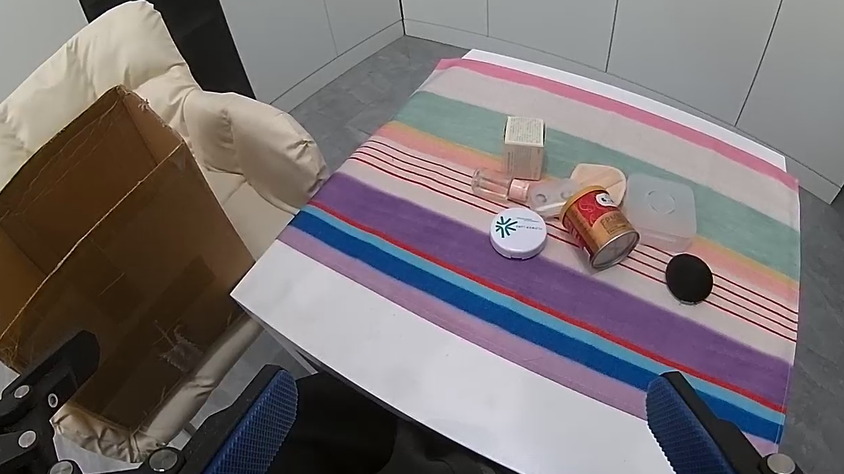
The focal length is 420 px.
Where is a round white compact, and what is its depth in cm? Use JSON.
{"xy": [519, 233], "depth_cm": 41.2}
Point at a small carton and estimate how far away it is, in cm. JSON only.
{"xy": [525, 147], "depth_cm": 43.9}
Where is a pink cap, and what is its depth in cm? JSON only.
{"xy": [519, 190], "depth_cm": 44.3}
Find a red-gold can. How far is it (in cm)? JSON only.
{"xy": [600, 227], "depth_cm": 36.9}
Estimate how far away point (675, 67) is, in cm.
111.0
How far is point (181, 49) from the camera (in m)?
0.893
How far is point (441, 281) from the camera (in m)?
0.403
